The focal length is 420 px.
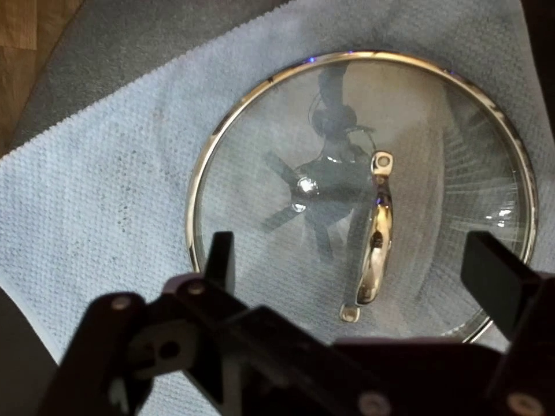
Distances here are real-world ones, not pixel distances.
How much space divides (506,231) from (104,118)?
0.975 ft

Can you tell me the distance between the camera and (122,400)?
85 millimetres

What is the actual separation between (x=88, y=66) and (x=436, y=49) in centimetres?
24.1

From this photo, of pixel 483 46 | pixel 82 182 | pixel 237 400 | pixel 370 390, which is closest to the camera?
pixel 370 390

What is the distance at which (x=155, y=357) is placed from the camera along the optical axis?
0.372 feet

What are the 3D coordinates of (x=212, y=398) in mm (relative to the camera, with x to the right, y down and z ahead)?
(-16, 48, 107)

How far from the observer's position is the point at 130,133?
30.8 cm

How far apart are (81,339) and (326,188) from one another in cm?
21.9

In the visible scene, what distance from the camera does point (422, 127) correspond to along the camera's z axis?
28.8 cm

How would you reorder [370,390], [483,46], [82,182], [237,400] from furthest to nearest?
[82,182] → [483,46] → [237,400] → [370,390]

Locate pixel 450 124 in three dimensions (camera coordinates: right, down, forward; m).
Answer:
(0.117, -0.056, 0.288)

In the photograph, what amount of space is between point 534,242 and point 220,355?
0.280m

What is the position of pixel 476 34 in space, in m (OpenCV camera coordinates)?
(0.129, -0.113, 0.278)

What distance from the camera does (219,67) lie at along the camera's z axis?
29.7 centimetres

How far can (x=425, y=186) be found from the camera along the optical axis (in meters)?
0.294

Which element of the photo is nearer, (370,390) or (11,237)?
(370,390)

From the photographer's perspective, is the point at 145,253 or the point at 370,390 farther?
the point at 145,253

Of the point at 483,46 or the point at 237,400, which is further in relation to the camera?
the point at 483,46

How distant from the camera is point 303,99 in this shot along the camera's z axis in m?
0.289

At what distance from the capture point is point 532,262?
0.998 feet

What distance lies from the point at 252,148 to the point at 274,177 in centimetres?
2.5

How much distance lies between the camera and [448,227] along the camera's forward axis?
299mm
